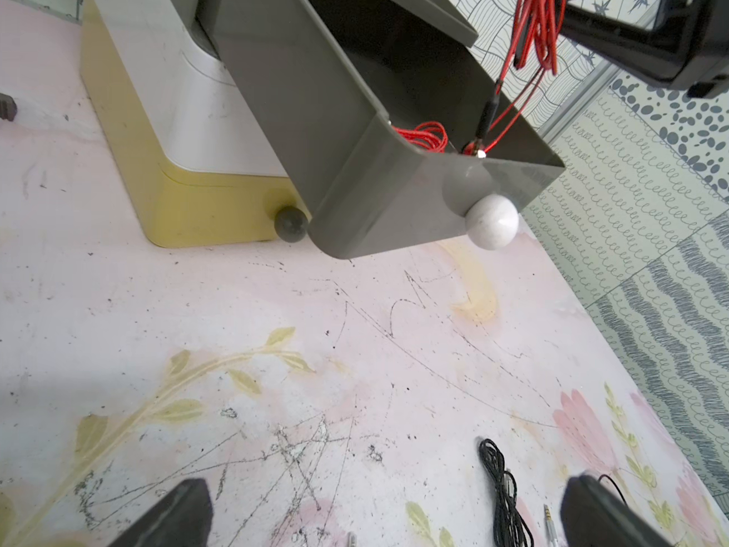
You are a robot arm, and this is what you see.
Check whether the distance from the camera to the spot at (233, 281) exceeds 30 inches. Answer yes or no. No
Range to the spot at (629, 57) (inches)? 6.9 inches
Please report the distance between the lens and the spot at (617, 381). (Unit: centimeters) 58.4 centimeters
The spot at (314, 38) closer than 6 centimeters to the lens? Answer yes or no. No
